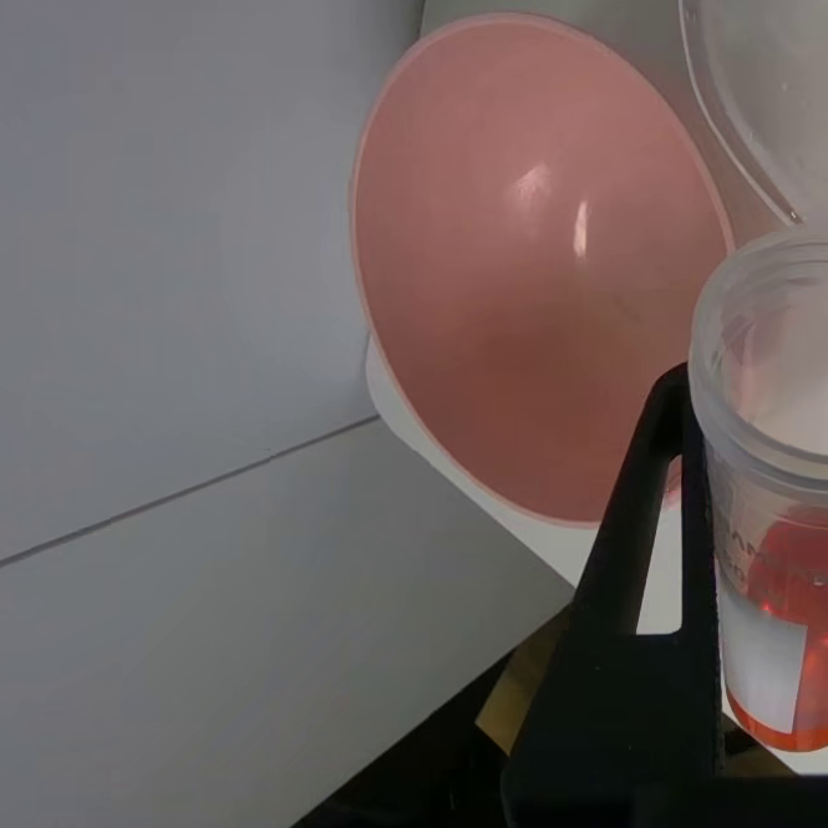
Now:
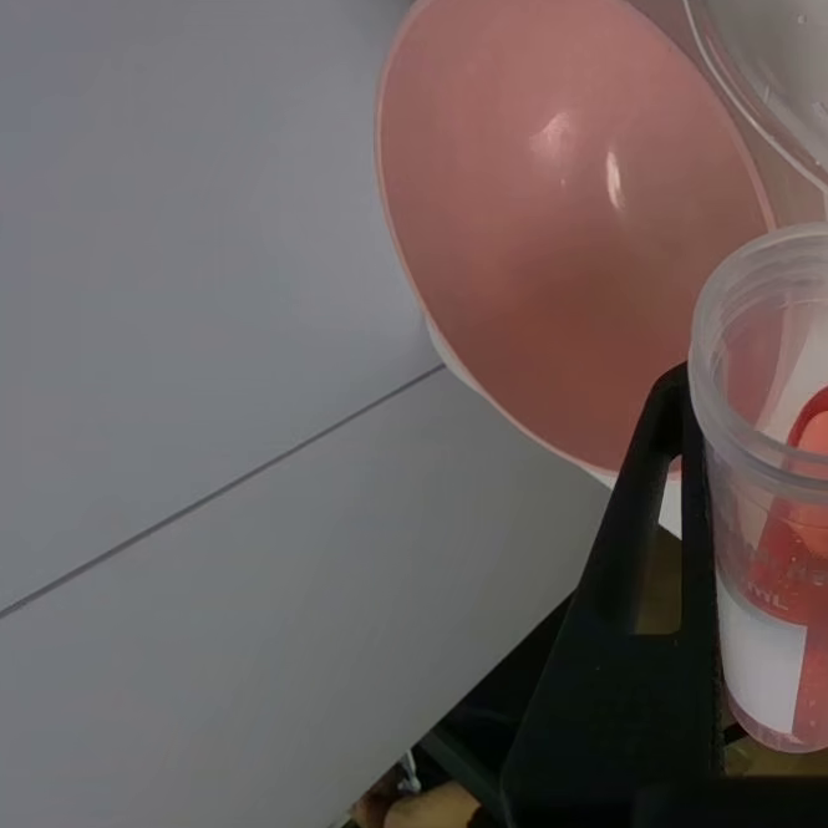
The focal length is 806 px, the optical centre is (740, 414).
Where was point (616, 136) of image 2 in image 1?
[589, 198]
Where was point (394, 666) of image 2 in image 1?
[273, 738]
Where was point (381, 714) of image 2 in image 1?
[250, 793]
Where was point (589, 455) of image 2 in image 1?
[534, 505]
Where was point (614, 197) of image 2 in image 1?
[579, 255]
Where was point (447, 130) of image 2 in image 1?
[425, 171]
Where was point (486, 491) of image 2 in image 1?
[401, 554]
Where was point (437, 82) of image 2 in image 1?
[423, 124]
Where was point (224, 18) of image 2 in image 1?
[218, 41]
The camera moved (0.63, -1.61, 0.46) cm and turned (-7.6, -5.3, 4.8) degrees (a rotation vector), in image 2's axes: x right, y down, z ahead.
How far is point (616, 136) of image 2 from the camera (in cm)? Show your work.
In image 1: (589, 198)
Lens distortion: small
Corrected for the turn = (589, 198) rotated by (7.6, 5.3, -4.8) degrees = (638, 94)
Parallax in y = 94 - 136 = -42 px
Pixels from centre = 94 - 414 = -320 px
Depth = (focal length * move down - pixels from centre * move ahead) / parallax = (806 * (-1.61) - (-320) * 0.46) / (-42) = (-1297.66 - (-147.2)) / (-42) = -1150.46 / (-42) = 27.4 cm
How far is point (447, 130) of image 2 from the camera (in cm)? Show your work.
In image 1: (425, 171)
Lens distortion: small
Corrected for the turn = (425, 171) rotated by (7.6, 5.3, -4.8) degrees = (472, 84)
Parallax in y = 84 - 130 = -46 px
Pixels from centre = 84 - 414 = -330 px
Depth = (focal length * move down - pixels from centre * move ahead) / parallax = (806 * (-1.61) - (-330) * 0.46) / (-46) = (-1297.66 - (-151.8)) / (-46) = -1145.86 / (-46) = 24.9 cm
